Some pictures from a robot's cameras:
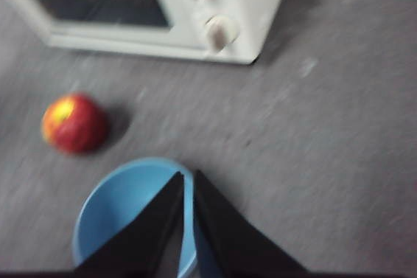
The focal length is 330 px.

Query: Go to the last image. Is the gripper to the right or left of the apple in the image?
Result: right
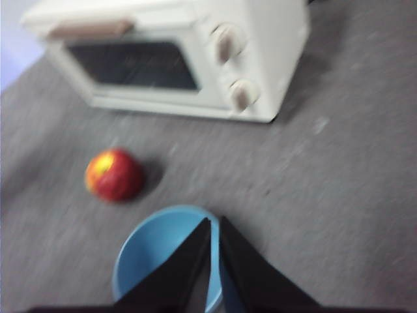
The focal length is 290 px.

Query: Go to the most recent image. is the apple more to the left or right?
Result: left
